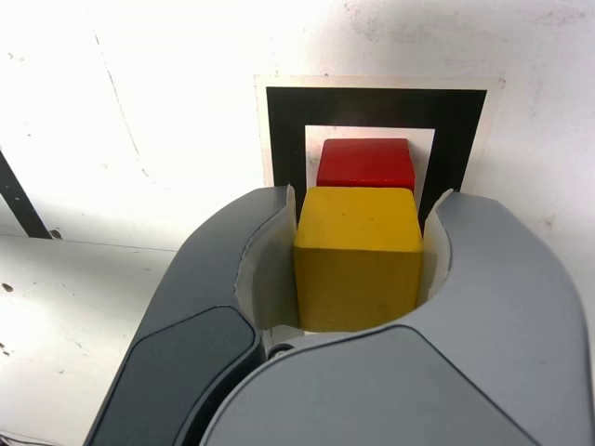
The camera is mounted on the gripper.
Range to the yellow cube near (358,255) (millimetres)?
~107 millimeters

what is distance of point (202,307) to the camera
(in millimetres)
~76 millimeters

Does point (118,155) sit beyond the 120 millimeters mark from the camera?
Yep

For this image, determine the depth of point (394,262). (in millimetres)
~106 millimeters

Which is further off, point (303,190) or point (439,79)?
Point (303,190)

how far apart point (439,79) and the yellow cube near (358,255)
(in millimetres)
~96 millimeters

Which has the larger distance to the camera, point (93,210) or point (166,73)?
Point (93,210)

